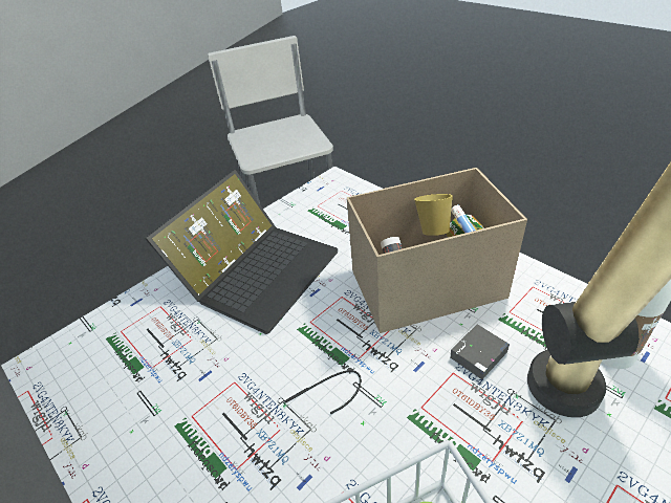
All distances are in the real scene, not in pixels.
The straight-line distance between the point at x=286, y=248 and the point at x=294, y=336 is 27.8 cm.
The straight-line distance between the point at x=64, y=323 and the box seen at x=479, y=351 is 193.6 cm.
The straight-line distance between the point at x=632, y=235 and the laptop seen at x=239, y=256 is 86.6 cm.
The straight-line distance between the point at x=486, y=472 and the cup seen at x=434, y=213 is 48.9 cm.
